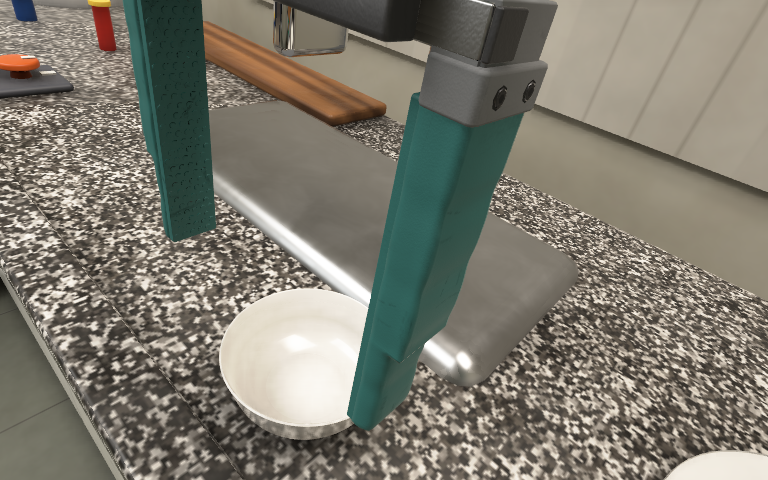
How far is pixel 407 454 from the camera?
0.30 metres

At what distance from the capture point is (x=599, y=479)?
12.35 inches

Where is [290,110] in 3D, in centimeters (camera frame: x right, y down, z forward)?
(-15.9, -22.0, 74.1)

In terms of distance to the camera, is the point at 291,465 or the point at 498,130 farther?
the point at 291,465

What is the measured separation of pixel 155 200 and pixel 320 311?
0.28 metres

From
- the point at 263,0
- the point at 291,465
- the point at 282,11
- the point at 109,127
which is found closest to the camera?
the point at 291,465

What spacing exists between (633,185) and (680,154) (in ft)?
0.40

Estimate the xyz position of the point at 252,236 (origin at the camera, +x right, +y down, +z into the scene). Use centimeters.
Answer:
(-14.4, -0.4, 47.6)

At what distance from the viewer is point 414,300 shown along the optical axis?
114 millimetres

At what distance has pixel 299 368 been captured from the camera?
0.34 m

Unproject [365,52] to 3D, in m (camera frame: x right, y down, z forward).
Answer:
(-0.058, -0.586, 1.359)

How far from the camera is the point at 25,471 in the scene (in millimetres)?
1070

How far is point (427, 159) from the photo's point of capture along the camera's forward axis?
3.74 inches

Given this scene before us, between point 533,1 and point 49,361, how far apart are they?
1618mm

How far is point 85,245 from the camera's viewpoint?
0.42 metres

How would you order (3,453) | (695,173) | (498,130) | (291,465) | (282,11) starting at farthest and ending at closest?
(3,453)
(695,173)
(282,11)
(291,465)
(498,130)

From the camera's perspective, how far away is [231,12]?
175.0 centimetres

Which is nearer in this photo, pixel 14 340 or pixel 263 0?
pixel 14 340

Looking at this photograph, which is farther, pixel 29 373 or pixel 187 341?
pixel 29 373

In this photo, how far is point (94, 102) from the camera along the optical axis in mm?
686

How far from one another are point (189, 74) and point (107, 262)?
29.8 cm

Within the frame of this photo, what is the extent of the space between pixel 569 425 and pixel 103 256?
0.44 meters

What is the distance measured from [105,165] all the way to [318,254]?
0.32 m
